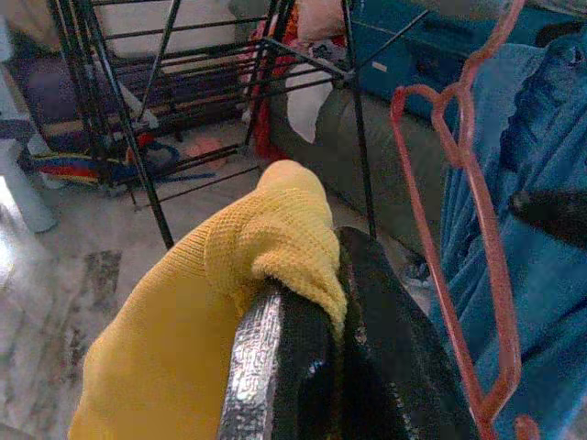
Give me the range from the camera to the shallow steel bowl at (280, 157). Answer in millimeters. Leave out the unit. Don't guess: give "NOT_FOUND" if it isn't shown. NOT_FOUND
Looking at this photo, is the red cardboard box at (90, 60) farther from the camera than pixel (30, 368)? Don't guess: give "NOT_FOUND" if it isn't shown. NOT_FOUND
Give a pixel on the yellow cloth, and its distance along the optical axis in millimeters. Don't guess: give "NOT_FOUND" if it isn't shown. (267, 248), 68 millimetres
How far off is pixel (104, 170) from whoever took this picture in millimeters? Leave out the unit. 1160
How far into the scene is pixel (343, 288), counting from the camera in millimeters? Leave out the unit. 67
